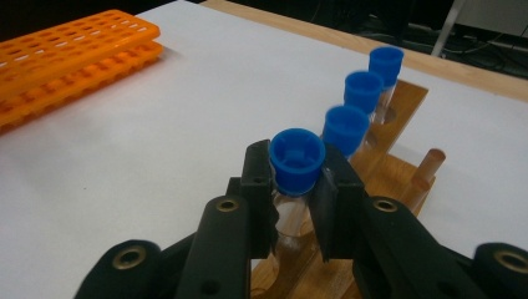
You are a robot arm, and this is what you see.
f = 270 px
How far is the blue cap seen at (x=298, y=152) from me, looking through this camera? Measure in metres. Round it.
approx. 0.09 m
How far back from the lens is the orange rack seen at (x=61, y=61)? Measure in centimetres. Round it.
approx. 31 cm
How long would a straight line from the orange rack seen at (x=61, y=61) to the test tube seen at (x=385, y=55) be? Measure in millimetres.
approx. 351 mm
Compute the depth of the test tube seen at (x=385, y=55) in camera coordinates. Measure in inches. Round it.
approx. 5 in
